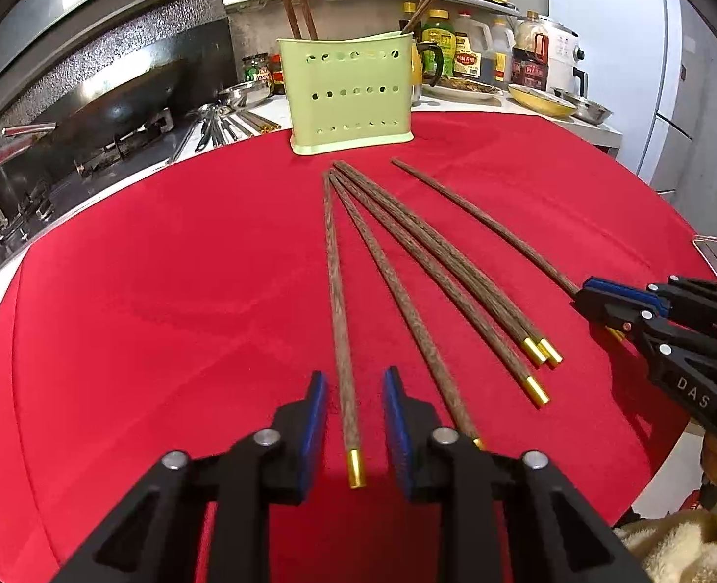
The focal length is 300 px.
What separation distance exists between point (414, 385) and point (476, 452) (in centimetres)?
6.2

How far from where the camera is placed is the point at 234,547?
3.8 centimetres

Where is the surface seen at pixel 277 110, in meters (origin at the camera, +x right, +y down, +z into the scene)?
(-0.154, -0.356, 0.498)

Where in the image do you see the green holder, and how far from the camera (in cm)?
(351, 93), 26.4 cm

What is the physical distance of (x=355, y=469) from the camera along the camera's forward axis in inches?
4.09

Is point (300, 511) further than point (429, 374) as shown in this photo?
No

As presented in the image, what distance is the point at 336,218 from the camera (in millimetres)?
215

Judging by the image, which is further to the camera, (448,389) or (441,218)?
(441,218)

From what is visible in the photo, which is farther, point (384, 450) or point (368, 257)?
point (368, 257)

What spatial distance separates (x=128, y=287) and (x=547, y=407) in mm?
279

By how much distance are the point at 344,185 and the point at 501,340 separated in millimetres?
180

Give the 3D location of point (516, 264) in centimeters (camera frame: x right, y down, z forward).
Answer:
(10.3, -1.9, 17.8)

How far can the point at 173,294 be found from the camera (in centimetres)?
17.3

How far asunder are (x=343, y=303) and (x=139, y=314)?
5.46 inches

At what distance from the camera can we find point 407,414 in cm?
8.8

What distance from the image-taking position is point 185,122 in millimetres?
521

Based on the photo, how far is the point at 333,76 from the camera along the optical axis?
0.245 meters

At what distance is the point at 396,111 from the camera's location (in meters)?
0.292
